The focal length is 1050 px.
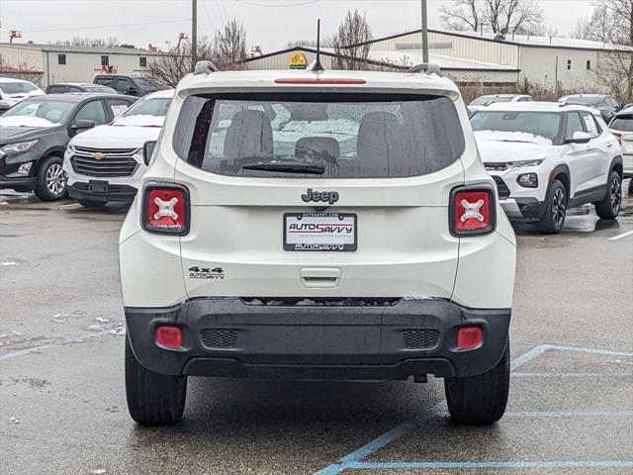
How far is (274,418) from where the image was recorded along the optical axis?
564cm

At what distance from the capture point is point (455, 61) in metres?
71.2

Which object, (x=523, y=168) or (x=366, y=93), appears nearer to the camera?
(x=366, y=93)

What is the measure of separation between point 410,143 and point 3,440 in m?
2.48

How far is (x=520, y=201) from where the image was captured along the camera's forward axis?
13062mm

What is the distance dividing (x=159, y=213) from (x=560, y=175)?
9.62 meters

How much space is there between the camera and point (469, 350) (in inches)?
188

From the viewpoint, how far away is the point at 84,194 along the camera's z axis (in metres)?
15.3

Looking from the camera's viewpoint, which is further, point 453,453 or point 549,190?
point 549,190

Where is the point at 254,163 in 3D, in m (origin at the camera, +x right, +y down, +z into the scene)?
(-0.28, -0.34, 4.78)

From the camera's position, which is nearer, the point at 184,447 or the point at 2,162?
the point at 184,447

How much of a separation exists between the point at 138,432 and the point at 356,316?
144 cm

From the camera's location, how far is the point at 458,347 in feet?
15.6

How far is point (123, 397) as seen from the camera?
5.98 metres

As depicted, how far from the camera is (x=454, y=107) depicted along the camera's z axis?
4.91m

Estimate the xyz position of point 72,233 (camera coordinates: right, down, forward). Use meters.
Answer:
(-3.09, -0.06, 13.31)

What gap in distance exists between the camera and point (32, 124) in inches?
685

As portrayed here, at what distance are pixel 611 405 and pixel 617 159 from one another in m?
10.2

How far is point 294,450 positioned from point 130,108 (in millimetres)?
12974

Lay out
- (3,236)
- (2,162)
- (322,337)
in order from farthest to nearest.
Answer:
(2,162)
(3,236)
(322,337)

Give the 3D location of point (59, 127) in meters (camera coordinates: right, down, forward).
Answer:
(-4.19, -1.80, 17.16)

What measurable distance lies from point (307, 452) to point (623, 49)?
193 ft

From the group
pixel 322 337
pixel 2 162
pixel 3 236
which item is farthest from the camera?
pixel 2 162
